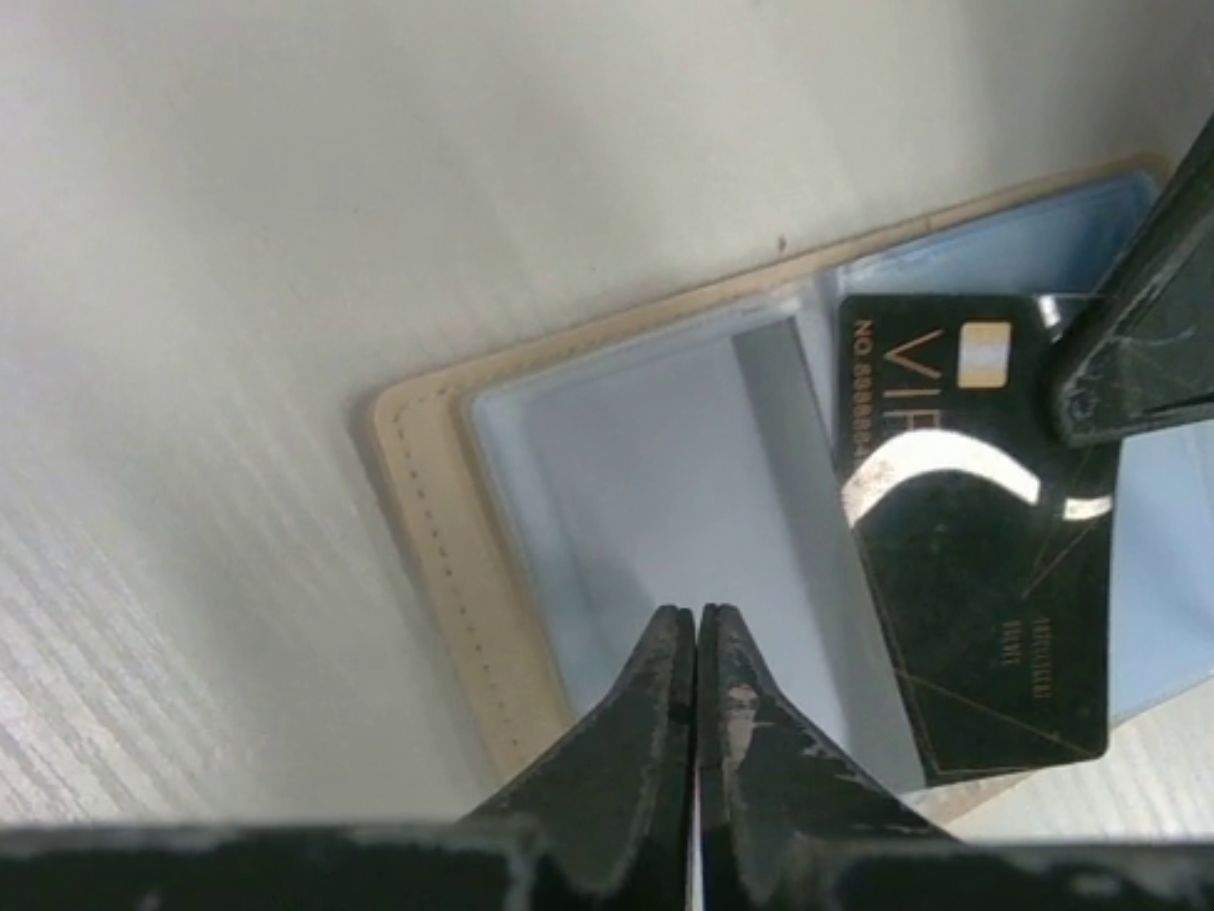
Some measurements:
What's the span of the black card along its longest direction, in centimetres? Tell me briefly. Measured along its longest side, the black card is about 8.3 cm.
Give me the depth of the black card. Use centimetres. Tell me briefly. The distance between the lens and the black card is 18.5 cm.
